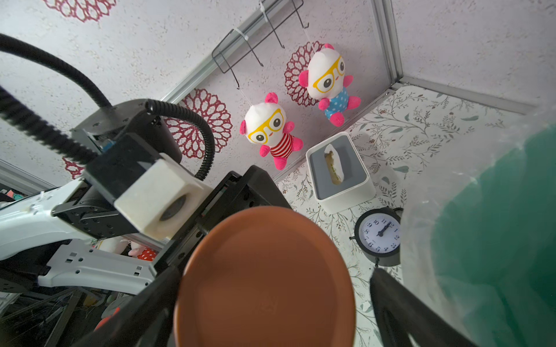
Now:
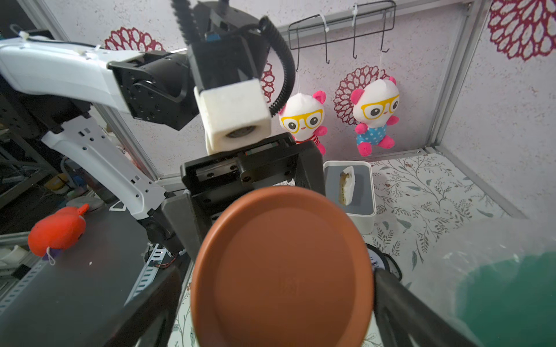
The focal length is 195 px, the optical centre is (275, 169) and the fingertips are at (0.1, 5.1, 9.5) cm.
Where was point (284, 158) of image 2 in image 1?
[237, 195]
